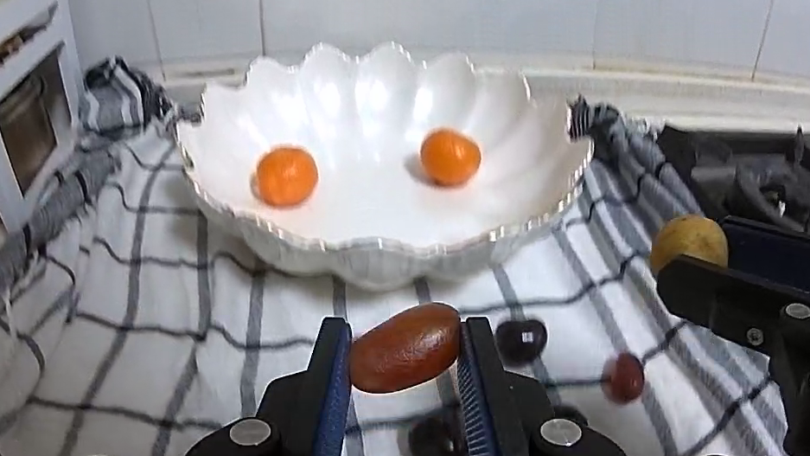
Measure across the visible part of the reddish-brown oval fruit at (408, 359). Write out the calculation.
True size ≈ 1.7 cm
Opposite edges: (394, 316), (417, 384)
Size in the image = √((417 − 394)² + (384 − 316)²) = 72 px
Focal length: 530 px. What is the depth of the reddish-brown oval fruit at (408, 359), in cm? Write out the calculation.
Distance = focal length × true size ÷ size in the image = 530 × 1.7 ÷ 72 = 12.5 cm
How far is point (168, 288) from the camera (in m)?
0.311
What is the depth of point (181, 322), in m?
0.290
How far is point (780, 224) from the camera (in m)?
0.308
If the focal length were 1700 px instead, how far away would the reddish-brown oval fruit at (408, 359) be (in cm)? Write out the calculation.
Distance = focal length × true size ÷ size in the image = 1700 × 1.7 ÷ 72 = 40.1 cm
